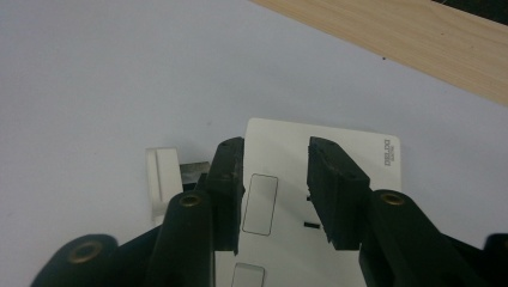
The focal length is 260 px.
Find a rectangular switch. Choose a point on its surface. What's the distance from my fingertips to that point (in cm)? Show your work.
Where the fingertips would meet: at (274, 158), depth ≈ 11.2 cm
Rectangular switch: at (260, 203), depth ≈ 13.1 cm
Forward = object depth - fingertip depth = 13.1 - 11.2 = 1.9 cm
Right of the fingertips ≈ -0.5 cm
Down from the fingertips ≈ 2.4 cm
Distance = √(forward² + right² + down²) = √(1.9² + (-0.5)² + 2.4²) = 3.1 cm
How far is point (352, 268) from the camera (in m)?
0.118
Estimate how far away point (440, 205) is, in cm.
14.8
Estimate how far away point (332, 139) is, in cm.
14.2
